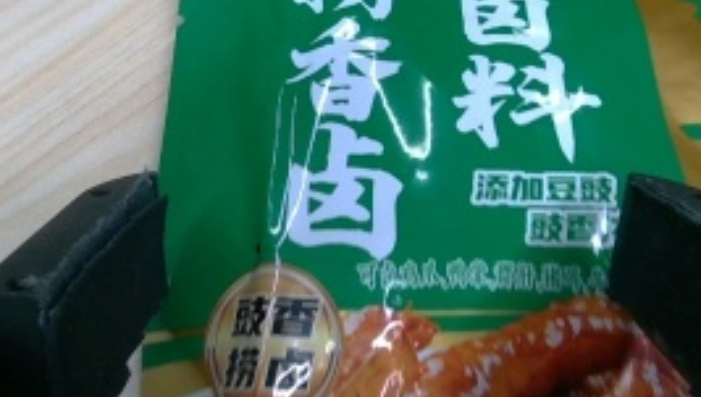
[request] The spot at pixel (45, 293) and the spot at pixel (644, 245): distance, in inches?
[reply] approx. 3.1 inches
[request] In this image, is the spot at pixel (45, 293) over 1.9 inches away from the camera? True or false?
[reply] true
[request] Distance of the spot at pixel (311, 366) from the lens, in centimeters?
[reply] approx. 9.7 centimeters
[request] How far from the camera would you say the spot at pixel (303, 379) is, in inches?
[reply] approx. 3.8 inches
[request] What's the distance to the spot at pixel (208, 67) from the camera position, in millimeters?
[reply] approx. 120 millimeters
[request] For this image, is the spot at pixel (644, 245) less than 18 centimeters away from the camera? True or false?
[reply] true
